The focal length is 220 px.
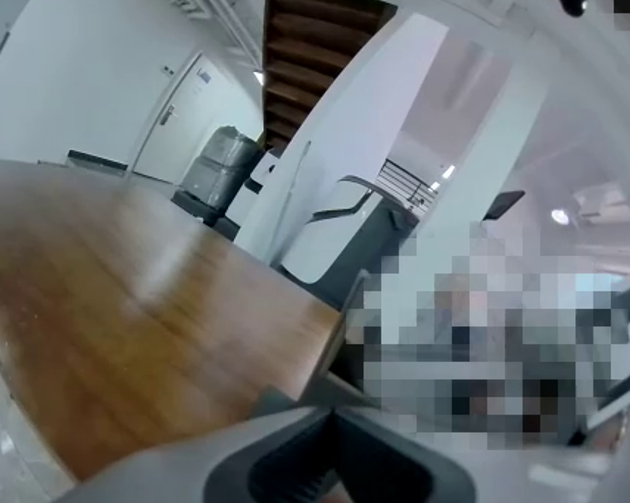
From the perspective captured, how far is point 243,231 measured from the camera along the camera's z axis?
1.322m

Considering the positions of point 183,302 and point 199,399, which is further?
point 183,302

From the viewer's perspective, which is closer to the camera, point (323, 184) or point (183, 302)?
point (183, 302)

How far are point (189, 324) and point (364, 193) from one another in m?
1.375

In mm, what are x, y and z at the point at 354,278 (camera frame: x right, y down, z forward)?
(248, 170, 1388)

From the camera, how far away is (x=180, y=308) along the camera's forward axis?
247 millimetres

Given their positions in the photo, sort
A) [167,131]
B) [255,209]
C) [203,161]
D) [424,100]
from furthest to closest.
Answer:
[424,100]
[167,131]
[203,161]
[255,209]

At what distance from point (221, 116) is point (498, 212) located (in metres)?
4.290

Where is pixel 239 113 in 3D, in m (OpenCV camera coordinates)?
(-1.424, -2.663, 3.966)

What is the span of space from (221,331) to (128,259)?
0.592ft

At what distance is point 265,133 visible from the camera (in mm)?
3201

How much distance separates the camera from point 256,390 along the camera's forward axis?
0.624ft

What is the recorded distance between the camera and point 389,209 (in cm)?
137.1

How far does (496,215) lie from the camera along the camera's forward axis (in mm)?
1379

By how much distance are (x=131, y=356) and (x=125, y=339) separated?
0.022 m

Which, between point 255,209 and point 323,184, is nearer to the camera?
point 255,209

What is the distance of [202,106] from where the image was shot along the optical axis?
3179 millimetres

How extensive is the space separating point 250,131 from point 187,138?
1567 mm

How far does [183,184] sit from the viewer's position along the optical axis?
234.2cm

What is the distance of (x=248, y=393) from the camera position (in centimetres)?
18.1

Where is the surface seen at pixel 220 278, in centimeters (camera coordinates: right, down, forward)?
(-17.4, 4.6, 38.9)

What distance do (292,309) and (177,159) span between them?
13.256ft

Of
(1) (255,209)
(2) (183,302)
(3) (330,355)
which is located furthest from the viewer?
(1) (255,209)
